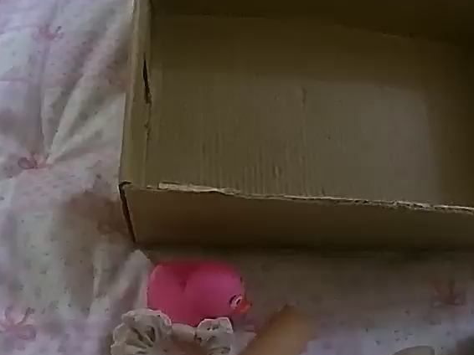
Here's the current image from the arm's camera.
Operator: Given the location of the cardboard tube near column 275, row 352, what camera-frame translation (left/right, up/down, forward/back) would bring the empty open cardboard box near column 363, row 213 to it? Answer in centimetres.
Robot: 3.5 centimeters left; 7.1 centimeters down; 2.8 centimeters forward
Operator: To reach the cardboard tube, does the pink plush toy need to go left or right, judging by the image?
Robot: right
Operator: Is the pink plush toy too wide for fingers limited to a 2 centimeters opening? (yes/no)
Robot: yes
